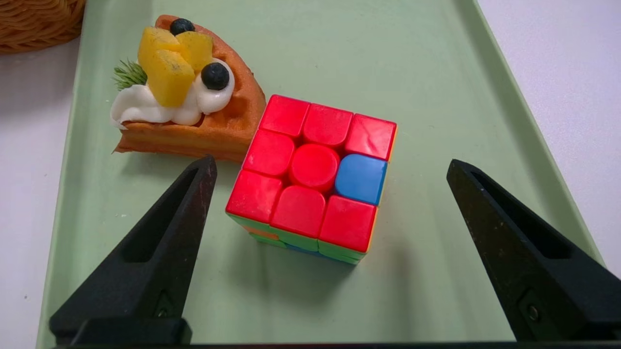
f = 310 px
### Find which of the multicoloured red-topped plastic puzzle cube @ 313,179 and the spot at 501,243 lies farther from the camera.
The multicoloured red-topped plastic puzzle cube @ 313,179

